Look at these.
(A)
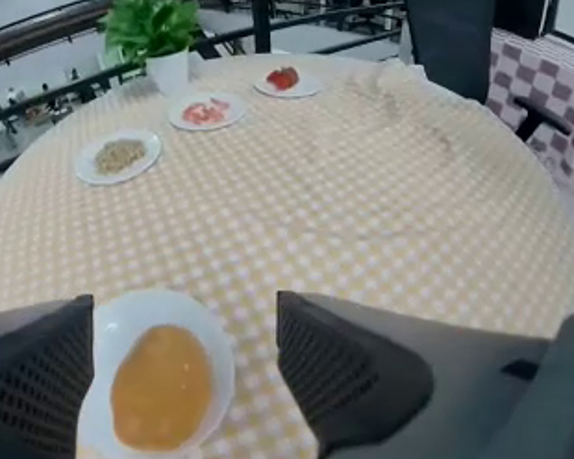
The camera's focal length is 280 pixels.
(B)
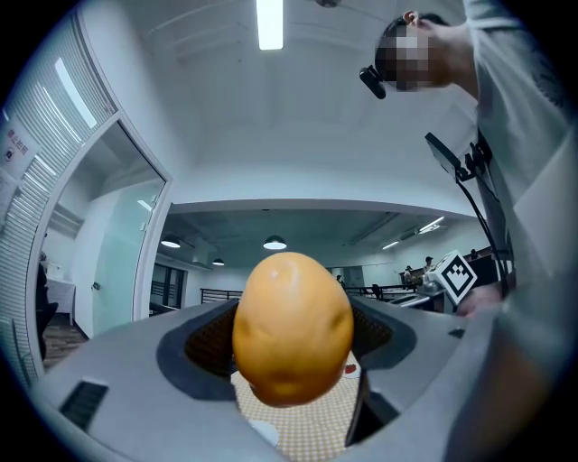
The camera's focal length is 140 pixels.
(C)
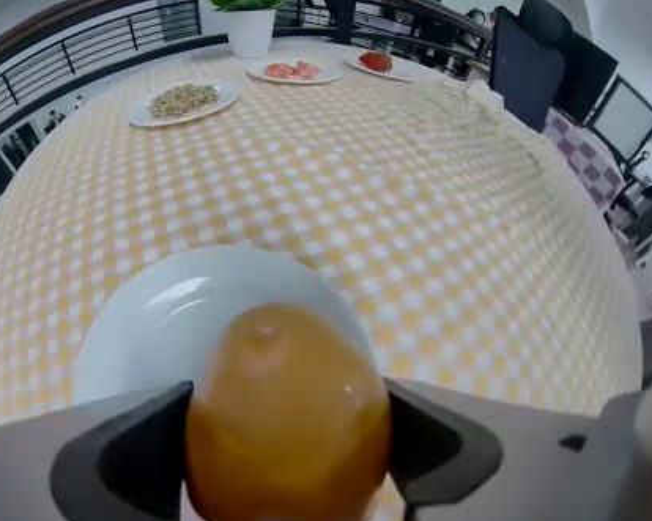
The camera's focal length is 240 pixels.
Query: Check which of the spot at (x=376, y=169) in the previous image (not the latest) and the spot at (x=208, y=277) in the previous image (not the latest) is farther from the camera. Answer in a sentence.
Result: Ranking the spot at (x=376, y=169) in the previous image (not the latest) and the spot at (x=208, y=277) in the previous image (not the latest) by depth, the farther comes out as the spot at (x=208, y=277) in the previous image (not the latest).
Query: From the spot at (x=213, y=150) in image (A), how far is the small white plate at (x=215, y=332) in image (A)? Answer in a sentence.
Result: The direct distance between the spot at (x=213, y=150) in image (A) and the small white plate at (x=215, y=332) in image (A) works out to 0.293 meters.
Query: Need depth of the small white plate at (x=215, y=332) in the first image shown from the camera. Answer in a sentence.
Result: From where the picture was taken, the small white plate at (x=215, y=332) in the first image shown is about 0.254 meters away.
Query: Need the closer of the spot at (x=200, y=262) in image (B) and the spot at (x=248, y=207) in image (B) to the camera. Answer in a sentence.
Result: Measured from the camera, the closer of the spot at (x=200, y=262) in image (B) and the spot at (x=248, y=207) in image (B) is the spot at (x=248, y=207) in image (B).
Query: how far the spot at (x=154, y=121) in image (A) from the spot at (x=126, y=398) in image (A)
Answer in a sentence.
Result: The spot at (x=126, y=398) in image (A) lies at a distance from the spot at (x=154, y=121) in image (A) of about 0.490 meters.
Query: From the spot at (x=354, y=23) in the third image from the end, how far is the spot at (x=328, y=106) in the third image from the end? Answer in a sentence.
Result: The real-world distance between the spot at (x=354, y=23) in the third image from the end and the spot at (x=328, y=106) in the third image from the end is approximately 3.726 meters.
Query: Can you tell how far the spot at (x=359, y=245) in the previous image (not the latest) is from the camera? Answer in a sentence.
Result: Seen from the camera, the spot at (x=359, y=245) in the previous image (not the latest) lies at a depth of 7.302 meters.
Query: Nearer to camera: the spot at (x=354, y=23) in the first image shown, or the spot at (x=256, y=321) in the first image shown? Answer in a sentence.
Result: Between the spot at (x=354, y=23) in the first image shown and the spot at (x=256, y=321) in the first image shown, the one closer to the camera is the spot at (x=256, y=321) in the first image shown.
